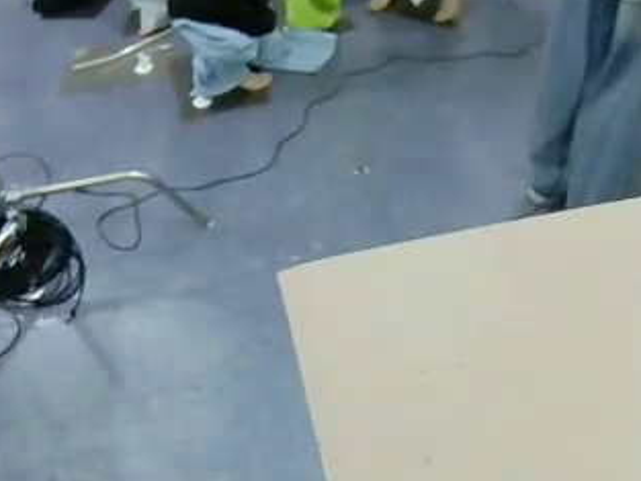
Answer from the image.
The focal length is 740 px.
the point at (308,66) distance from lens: 237.8 centimeters.
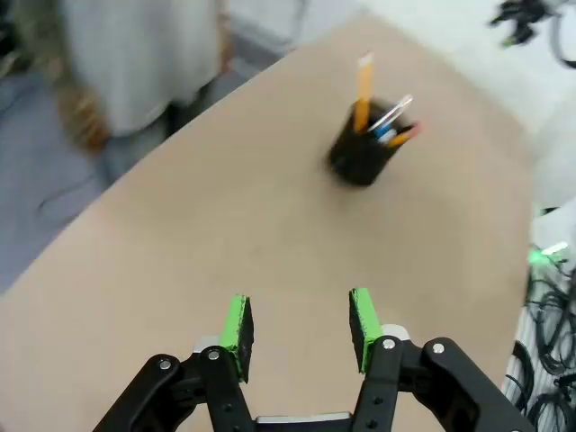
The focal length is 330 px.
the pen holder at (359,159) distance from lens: 40.1 centimeters.
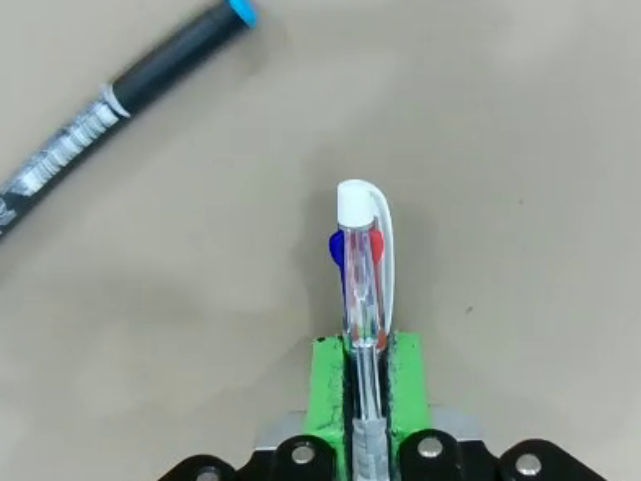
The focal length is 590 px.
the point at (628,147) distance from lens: 13.0 centimeters.
